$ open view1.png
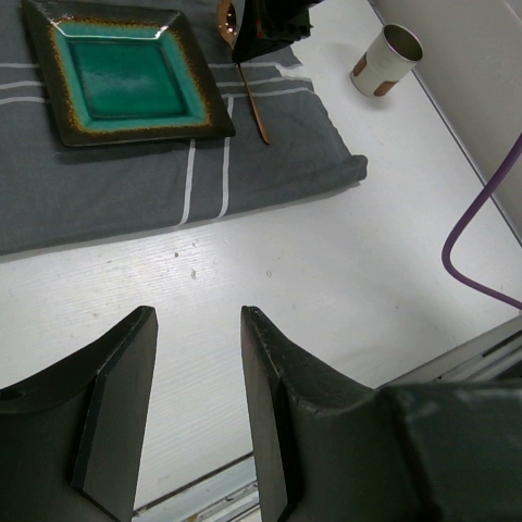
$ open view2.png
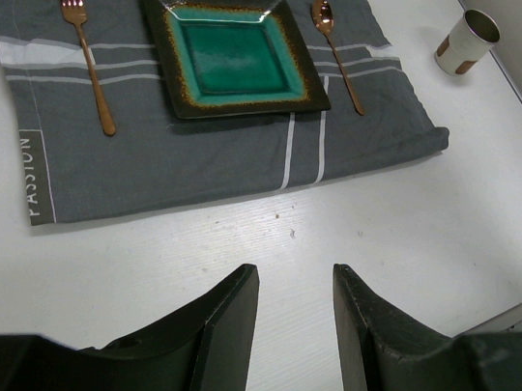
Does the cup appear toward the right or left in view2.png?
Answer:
right
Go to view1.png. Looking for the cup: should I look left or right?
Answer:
right
